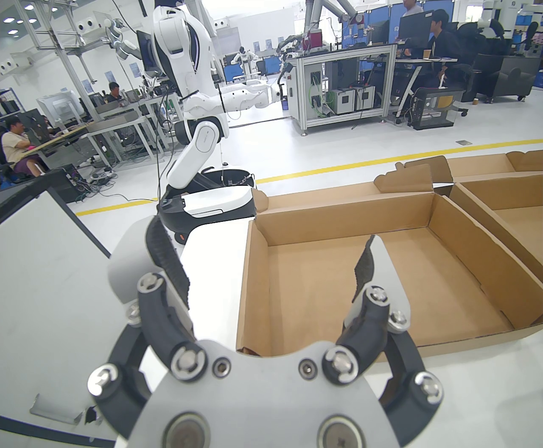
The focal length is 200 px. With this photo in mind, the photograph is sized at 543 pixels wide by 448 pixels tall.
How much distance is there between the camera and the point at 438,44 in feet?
7.712

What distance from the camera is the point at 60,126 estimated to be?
2889 mm

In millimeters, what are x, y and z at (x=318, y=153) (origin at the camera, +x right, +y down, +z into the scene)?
(646, -871, 2401)

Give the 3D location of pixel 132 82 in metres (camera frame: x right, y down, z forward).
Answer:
(-3.054, -3.330, 4.412)

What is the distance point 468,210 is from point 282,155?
7.817ft

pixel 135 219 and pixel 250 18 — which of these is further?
pixel 250 18

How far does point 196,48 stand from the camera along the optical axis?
94.3 centimetres

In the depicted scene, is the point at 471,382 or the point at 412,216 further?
the point at 412,216

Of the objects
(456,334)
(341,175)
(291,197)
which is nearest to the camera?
(456,334)

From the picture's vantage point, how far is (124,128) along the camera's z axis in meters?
3.550

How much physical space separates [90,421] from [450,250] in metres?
0.756

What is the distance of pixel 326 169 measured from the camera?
2106 millimetres

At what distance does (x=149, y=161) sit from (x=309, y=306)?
3753 mm

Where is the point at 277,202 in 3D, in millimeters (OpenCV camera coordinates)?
(37, -71, 589)

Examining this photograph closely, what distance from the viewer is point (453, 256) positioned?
0.293m

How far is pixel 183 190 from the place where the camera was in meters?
1.442

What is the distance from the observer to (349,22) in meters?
2.572

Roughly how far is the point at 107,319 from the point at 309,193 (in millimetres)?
612

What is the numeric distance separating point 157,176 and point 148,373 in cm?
296.2

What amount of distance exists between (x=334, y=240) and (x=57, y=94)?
4696 mm

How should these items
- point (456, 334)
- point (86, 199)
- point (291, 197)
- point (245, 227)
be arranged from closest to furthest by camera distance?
point (456, 334) < point (245, 227) < point (291, 197) < point (86, 199)

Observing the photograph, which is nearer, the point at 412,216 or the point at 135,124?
the point at 412,216

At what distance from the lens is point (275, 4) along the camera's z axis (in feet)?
12.595
